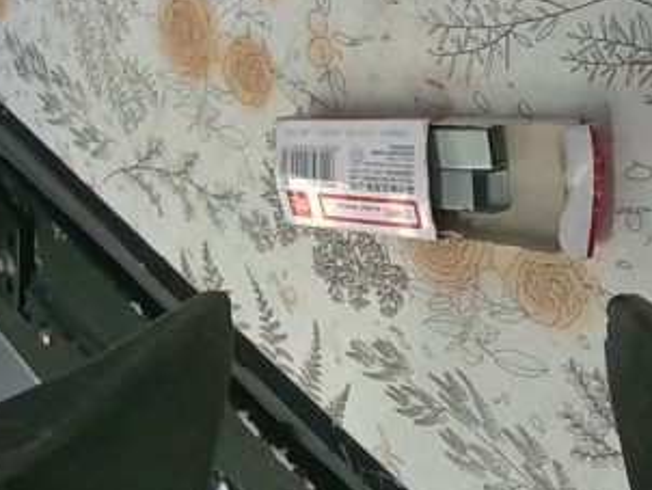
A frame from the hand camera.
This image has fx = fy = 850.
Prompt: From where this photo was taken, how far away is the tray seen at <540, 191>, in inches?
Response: about 9.6in

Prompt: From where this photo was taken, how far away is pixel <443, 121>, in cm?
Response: about 25.4cm

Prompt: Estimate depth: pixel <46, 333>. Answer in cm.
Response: about 51.5cm

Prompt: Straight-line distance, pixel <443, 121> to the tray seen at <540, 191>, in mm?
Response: about 36mm

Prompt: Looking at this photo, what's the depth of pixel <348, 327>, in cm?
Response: about 32.7cm

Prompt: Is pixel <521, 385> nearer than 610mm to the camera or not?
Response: yes

